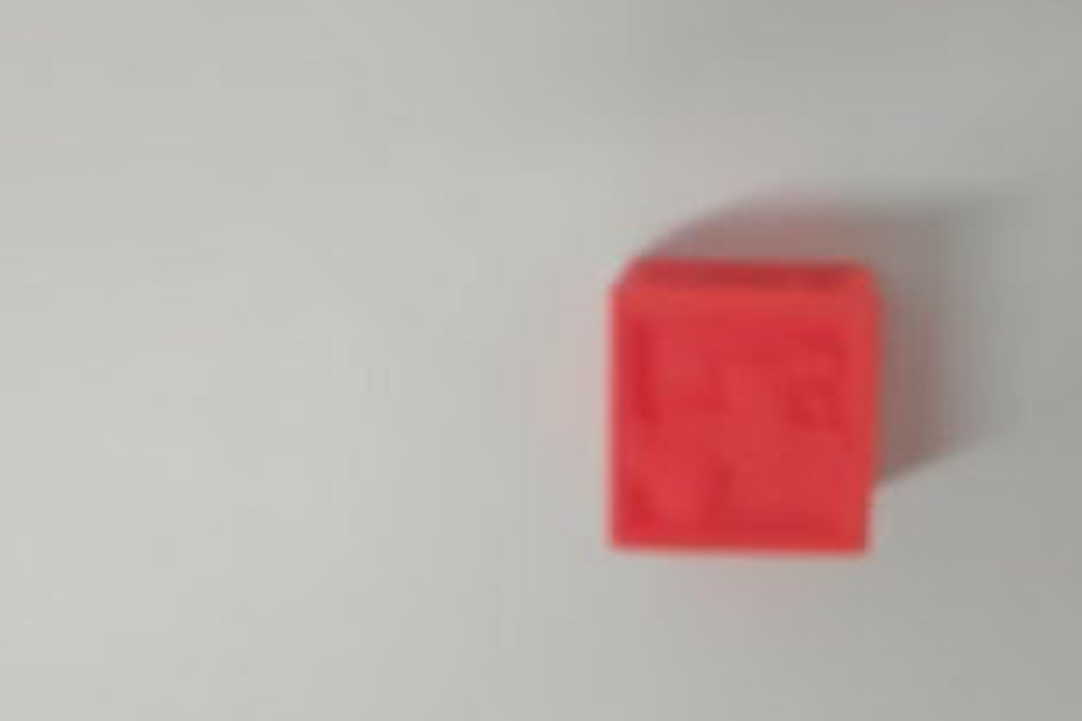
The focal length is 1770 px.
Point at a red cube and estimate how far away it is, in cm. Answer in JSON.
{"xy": [744, 358], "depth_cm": 35.6}
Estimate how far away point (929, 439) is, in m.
0.410
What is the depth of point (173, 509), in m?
0.414
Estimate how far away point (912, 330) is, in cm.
40.3
